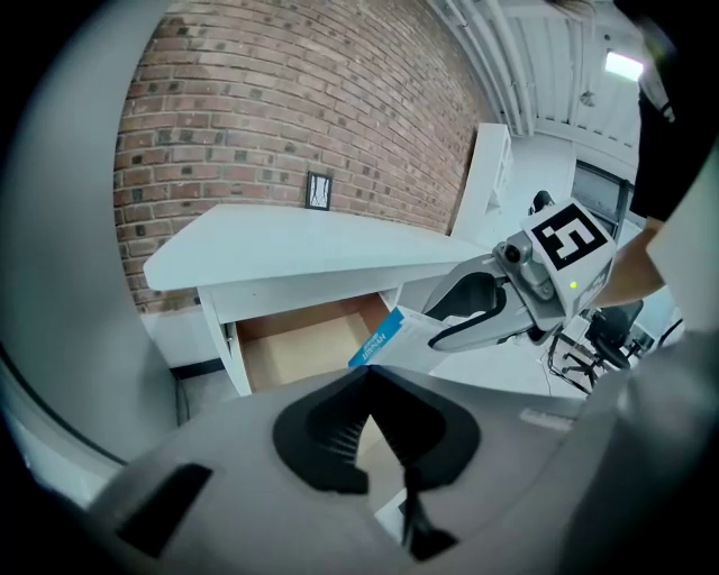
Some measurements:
camera-to-box at (376, 336) distance = 15.3 cm
depth of the drawer at (298, 348) = 31.7 cm
the surface at (449, 222) camera range = 156.7 cm
the surface at (467, 139) z-depth = 115.0 cm
depth at the surface at (467, 289) = 19.1 cm
